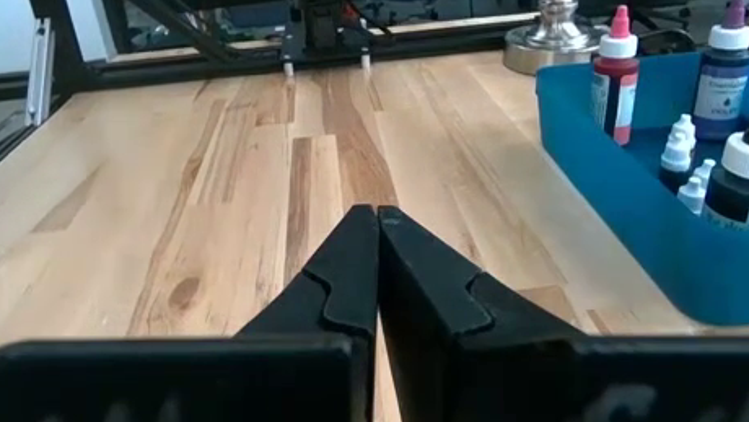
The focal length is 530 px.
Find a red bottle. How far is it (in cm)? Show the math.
Location: (616, 67)
Opposite edges: (595, 74), (637, 74)
Apparent span = 637 - 595 = 42 px
Physical span ≈ 3.3 cm
Depth = focal length × physical span / apparent span = 530 × 3.3 / 42 = 41.6 cm
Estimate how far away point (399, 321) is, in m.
0.082
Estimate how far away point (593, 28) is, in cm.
66.7
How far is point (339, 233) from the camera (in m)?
0.090
